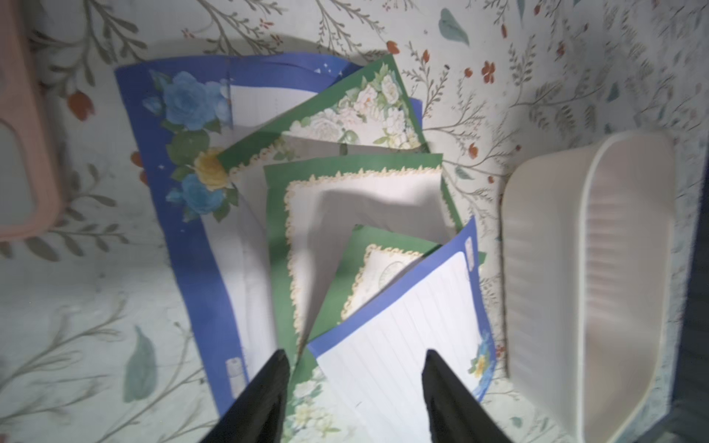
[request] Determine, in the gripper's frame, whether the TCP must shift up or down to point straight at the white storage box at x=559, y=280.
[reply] For pointing at the white storage box at x=559, y=280, the required vertical shift in the gripper's own frame is down.
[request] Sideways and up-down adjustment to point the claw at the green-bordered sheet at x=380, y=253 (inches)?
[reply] It needs 0.6 inches to the right and 0.6 inches up.
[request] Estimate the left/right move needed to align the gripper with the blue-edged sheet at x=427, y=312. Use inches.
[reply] It's 1.9 inches to the right.
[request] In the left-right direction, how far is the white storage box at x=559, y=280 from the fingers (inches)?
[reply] About 5.8 inches to the right, I think.
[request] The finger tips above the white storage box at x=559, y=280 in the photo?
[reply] No.
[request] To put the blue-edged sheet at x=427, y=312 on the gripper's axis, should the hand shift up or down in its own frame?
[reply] For pointing at the blue-edged sheet at x=427, y=312, the required vertical shift in the gripper's own frame is down.
